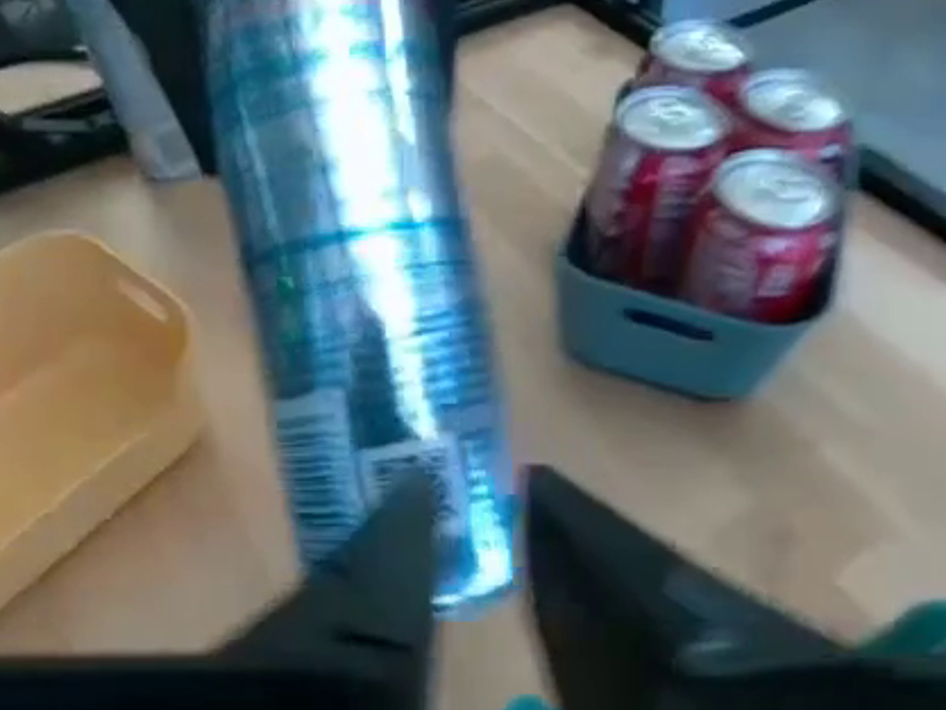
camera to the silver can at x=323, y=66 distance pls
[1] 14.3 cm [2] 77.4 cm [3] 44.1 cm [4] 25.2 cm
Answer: 1
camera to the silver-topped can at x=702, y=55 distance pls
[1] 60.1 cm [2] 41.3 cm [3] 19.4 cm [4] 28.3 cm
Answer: 2
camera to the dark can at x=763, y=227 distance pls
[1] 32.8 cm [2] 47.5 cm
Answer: 1
